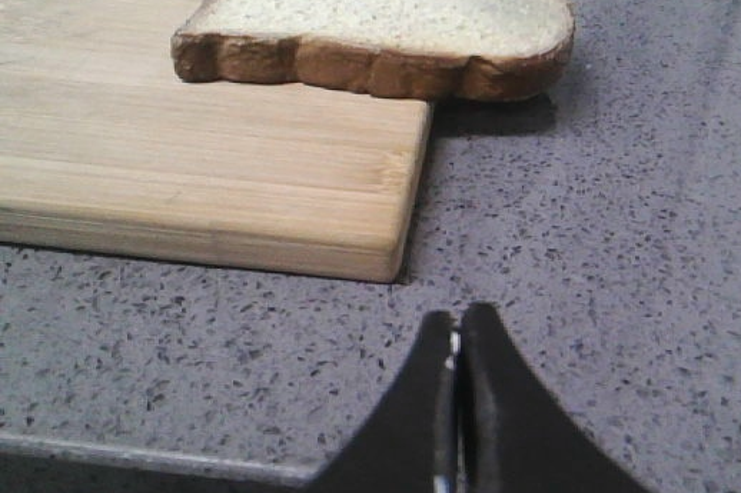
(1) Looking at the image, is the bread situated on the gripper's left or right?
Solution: Left.
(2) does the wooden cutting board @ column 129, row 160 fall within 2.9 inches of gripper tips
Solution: No.
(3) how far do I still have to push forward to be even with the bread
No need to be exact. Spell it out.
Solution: Six inches.
